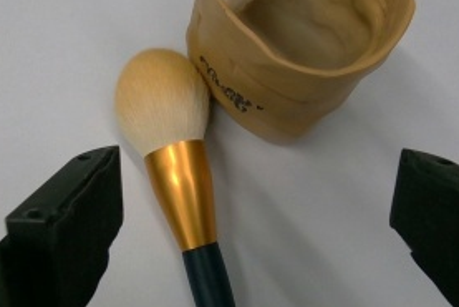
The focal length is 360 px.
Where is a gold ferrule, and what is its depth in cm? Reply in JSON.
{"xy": [176, 163], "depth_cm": 15.8}
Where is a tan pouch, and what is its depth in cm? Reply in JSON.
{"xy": [323, 32], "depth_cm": 18.3}
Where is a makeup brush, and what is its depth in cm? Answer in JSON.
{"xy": [161, 93], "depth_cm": 15.8}
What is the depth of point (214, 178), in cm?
18.0
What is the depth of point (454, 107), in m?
0.20
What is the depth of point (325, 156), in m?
0.18
